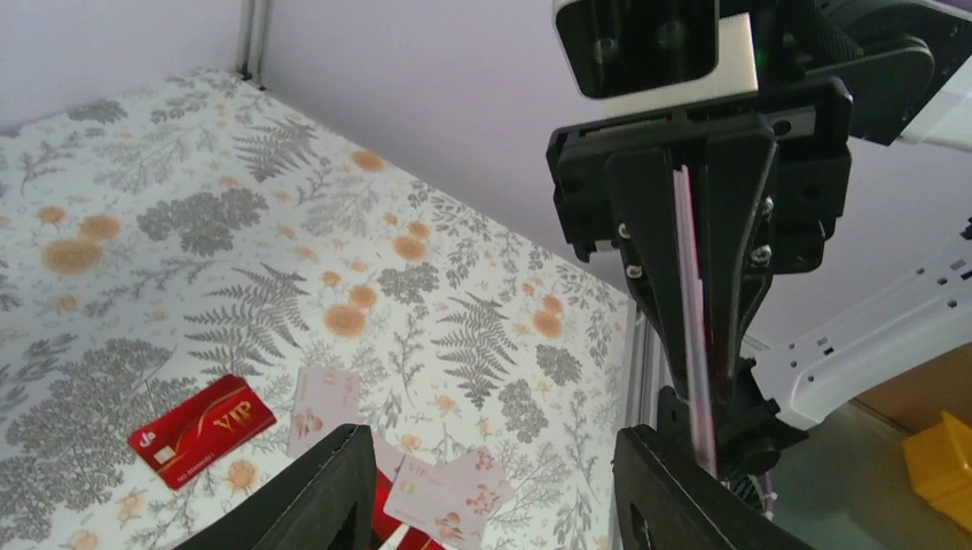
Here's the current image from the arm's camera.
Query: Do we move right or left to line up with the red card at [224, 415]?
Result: left
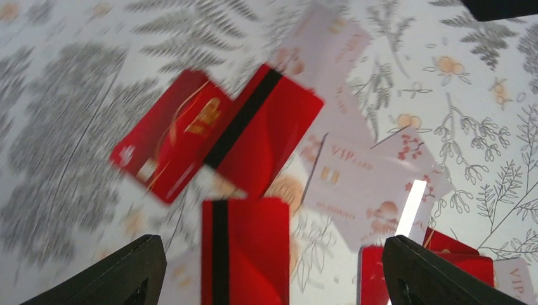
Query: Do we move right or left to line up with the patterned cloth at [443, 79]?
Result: right
